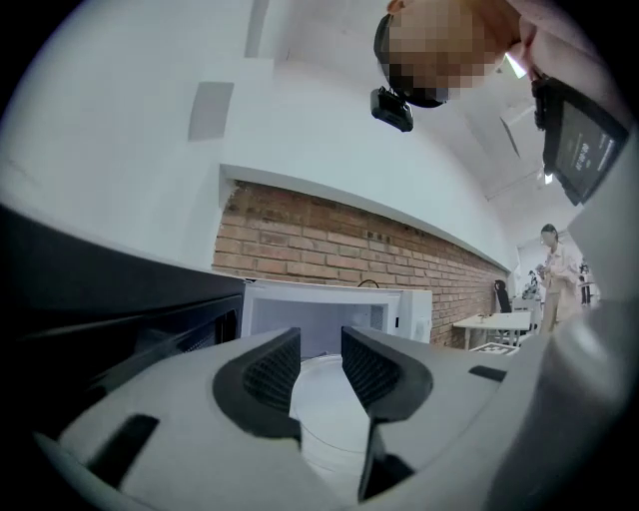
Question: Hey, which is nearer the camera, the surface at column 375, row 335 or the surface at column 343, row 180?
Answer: the surface at column 375, row 335

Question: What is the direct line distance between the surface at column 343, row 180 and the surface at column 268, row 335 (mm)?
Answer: 666 mm

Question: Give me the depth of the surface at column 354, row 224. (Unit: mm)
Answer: 775 mm

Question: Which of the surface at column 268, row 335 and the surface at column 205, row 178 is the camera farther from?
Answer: the surface at column 205, row 178

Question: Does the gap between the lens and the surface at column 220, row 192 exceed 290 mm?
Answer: yep

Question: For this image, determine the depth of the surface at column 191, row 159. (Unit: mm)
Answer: 363 mm

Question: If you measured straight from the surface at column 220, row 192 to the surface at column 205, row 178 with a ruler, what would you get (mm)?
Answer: 131 mm

